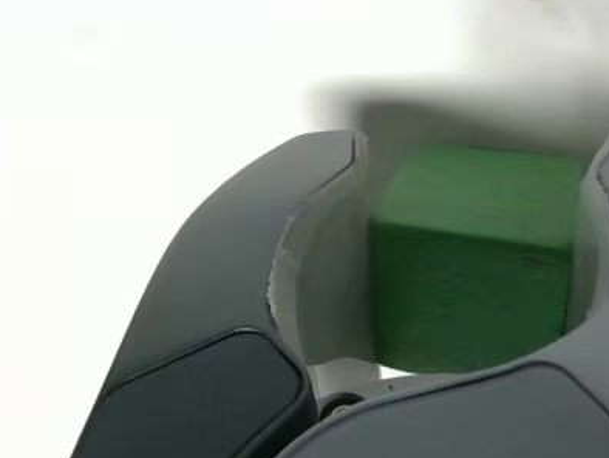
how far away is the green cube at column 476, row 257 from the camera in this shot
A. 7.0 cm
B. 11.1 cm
B

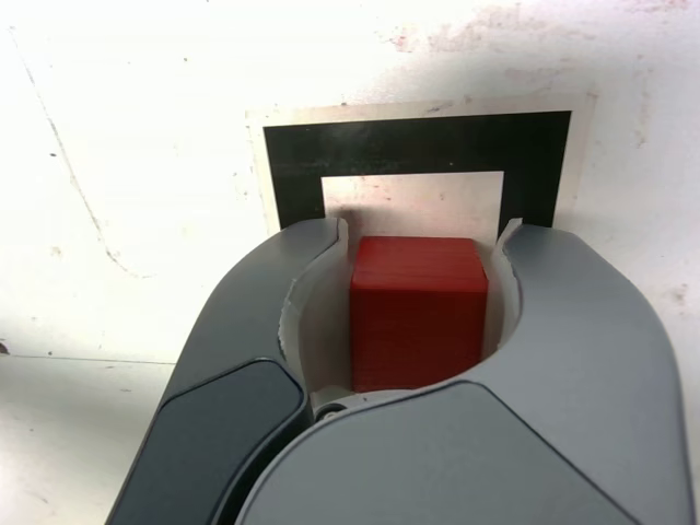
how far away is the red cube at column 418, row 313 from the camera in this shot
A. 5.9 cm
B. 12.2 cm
B

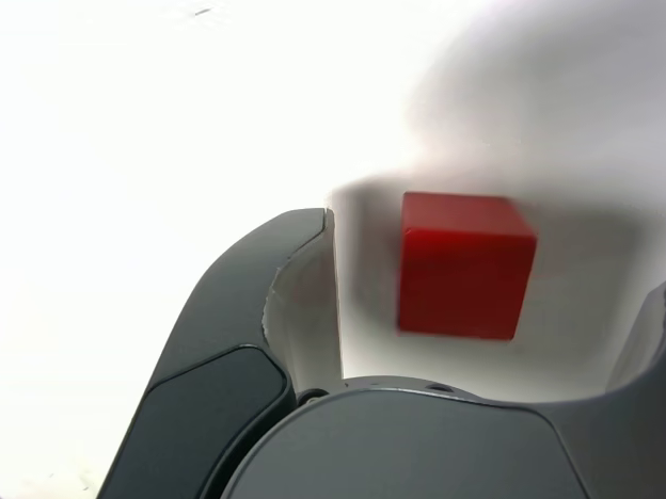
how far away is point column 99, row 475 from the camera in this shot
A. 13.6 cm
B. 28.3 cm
B

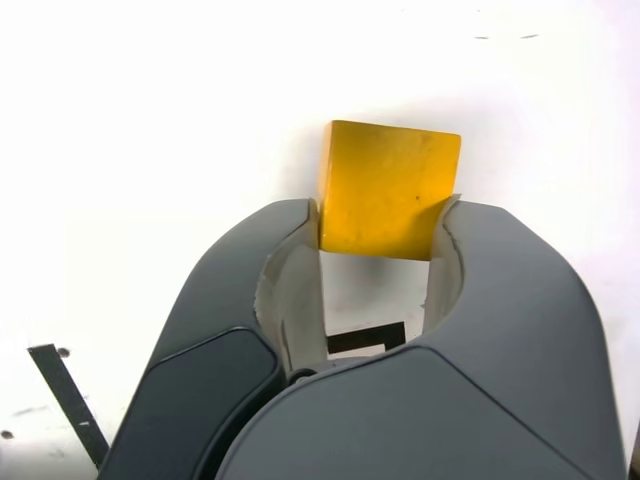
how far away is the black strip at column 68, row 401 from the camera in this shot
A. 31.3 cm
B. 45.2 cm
A

